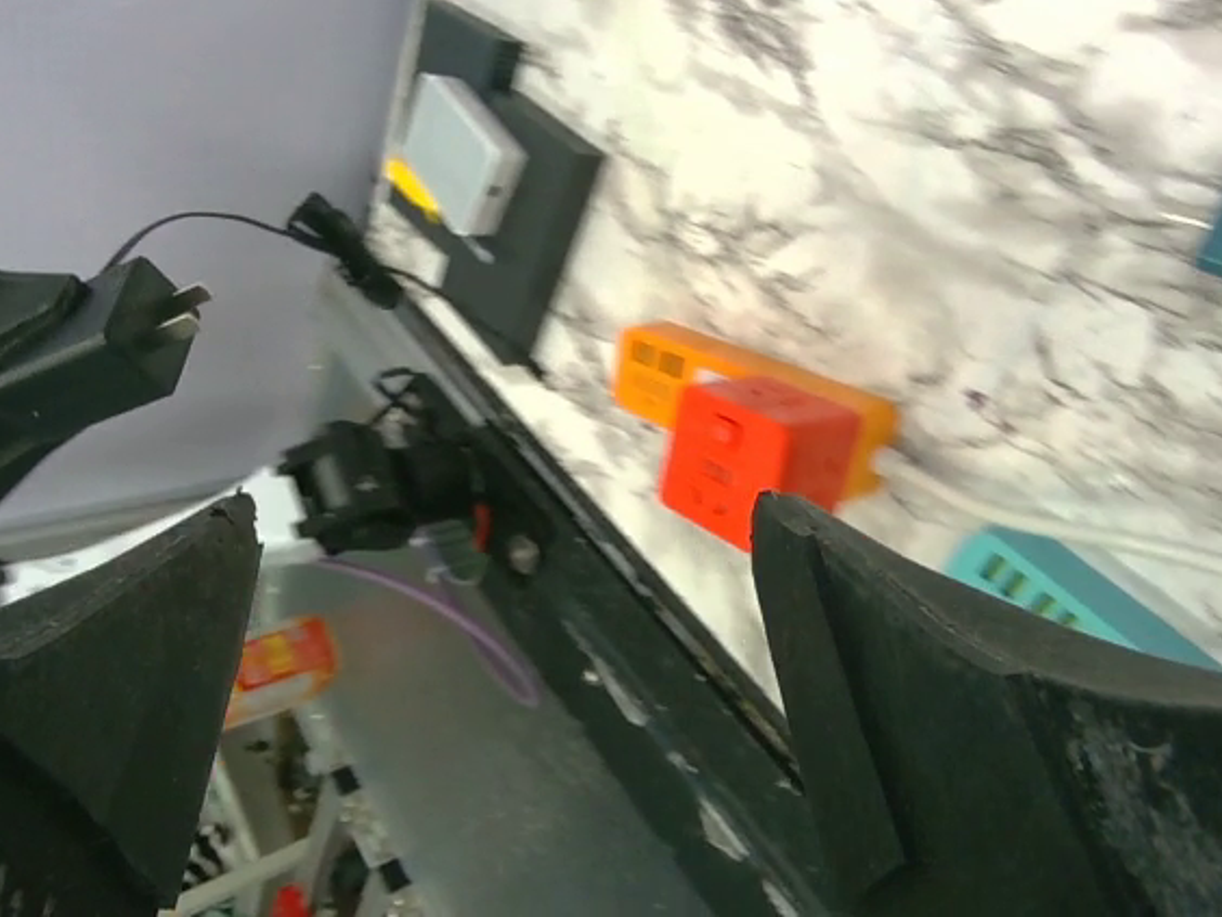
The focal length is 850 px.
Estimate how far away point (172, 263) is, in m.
0.746
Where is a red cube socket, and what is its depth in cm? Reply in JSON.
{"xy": [750, 438], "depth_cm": 35.4}
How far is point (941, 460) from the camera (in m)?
0.384
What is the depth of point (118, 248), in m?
0.709
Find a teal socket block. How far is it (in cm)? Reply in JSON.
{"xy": [1030, 571], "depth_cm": 33.1}
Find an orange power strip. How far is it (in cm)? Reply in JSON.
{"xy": [664, 358], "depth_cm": 46.7}
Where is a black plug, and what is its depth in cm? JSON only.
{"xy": [111, 358], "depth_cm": 21.9}
